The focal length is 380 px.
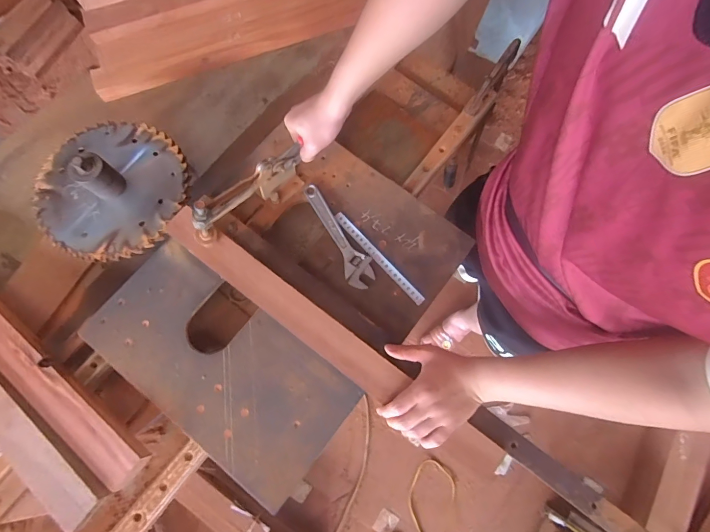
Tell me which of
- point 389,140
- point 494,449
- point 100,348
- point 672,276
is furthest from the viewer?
point 389,140

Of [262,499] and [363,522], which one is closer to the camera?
[262,499]

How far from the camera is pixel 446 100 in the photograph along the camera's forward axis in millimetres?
745

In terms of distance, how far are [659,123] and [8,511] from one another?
2.853ft

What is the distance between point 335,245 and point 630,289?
0.406 m

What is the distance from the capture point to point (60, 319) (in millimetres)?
631

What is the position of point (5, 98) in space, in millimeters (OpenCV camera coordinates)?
(-1612, -771, 1730)

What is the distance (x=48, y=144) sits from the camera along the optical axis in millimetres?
725

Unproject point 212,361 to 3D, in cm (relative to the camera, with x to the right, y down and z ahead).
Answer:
(-21.6, 14.5, 56.7)

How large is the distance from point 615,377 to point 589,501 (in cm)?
23.5

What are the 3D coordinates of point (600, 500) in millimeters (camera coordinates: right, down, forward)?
(332, 317, 508)

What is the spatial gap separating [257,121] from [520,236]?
1.736 ft

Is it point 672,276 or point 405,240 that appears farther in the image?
point 405,240

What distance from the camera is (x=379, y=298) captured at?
583 millimetres

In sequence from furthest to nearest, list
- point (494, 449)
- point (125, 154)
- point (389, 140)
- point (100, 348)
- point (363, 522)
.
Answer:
point (363, 522)
point (389, 140)
point (125, 154)
point (100, 348)
point (494, 449)

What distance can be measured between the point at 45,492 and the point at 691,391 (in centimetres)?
76.5

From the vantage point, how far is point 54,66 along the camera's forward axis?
5.801 ft

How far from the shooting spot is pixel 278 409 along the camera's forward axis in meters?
0.549

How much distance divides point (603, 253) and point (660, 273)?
5.0 centimetres

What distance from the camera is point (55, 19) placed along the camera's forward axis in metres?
1.719

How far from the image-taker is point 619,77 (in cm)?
23.3

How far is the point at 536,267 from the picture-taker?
50.1 cm

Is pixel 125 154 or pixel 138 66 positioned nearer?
pixel 125 154
